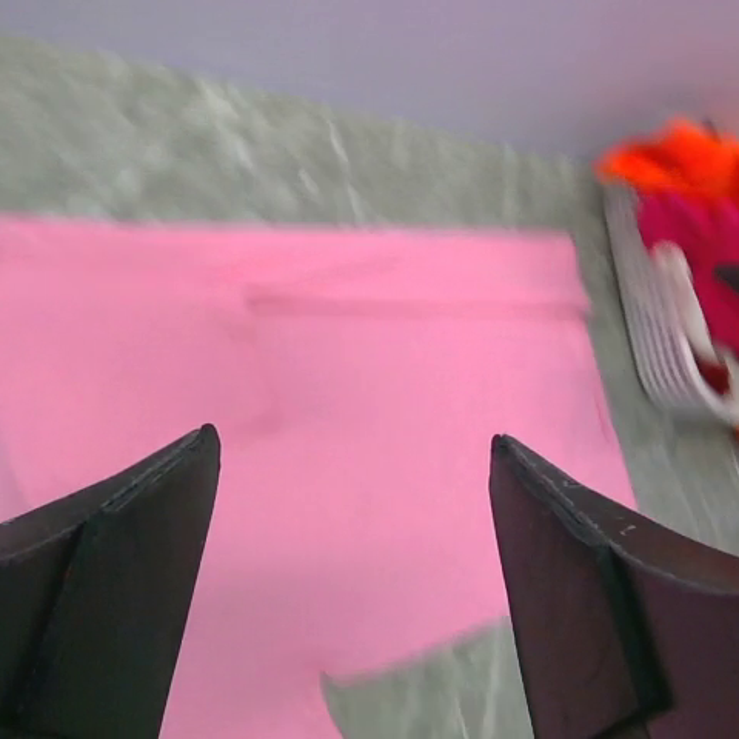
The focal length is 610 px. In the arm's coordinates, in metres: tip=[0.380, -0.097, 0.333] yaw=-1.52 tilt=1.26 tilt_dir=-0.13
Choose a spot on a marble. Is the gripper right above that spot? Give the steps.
Marble: at (0, 123)
Going straight down, the gripper lands at: (143, 529)
Gap right in the image ≈ -0.139 m
Gap up in the image ≈ 0.282 m
Image right, in the arm's axes = (cos(yaw), sin(yaw)) = (cos(-1.52), sin(-1.52)) = (0.051, -0.999)
Image up, in the arm's axes = (-sin(yaw), cos(yaw)) = (0.999, 0.051)
Move = gap right · image right + gap up · image up = -0.139 · (0.051, -0.999) + 0.282 · (0.999, 0.051) = (0.275, 0.153) m
Goal = tip + move = (0.380, -0.097) + (0.275, 0.153) = (0.655, 0.056) m
Length of the move = √(0.275² + 0.153²) = 0.315 m
Lined up (within 0.02 m)? 0.315 ≥ 0.02, so no
